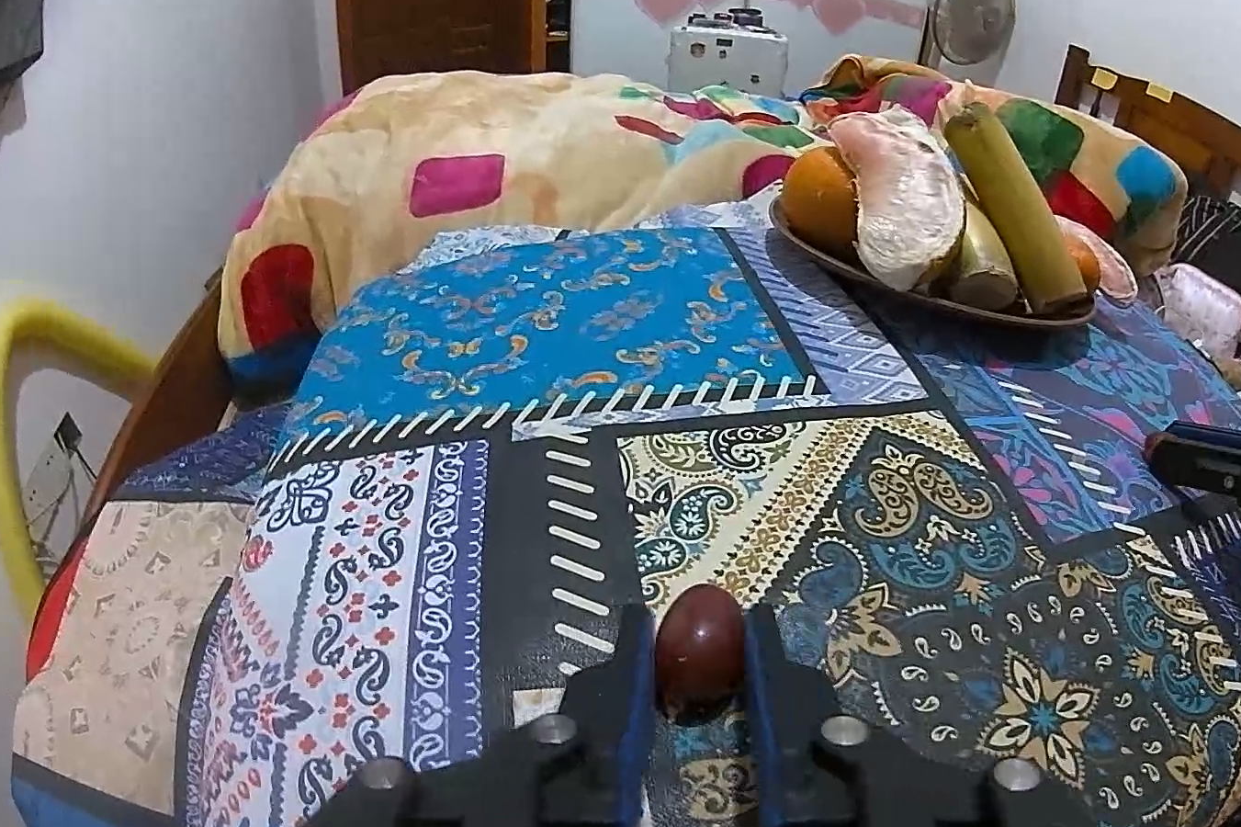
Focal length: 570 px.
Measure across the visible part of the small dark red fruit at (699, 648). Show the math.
Real span: about 2.9 cm
Edge pixels: (698, 584), (701, 714)
Span in the image = sqrt((701 - 698)^2 + (714 - 584)^2) = 130 px
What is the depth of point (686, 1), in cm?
143.8
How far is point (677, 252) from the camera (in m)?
0.274
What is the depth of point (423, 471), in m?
0.162
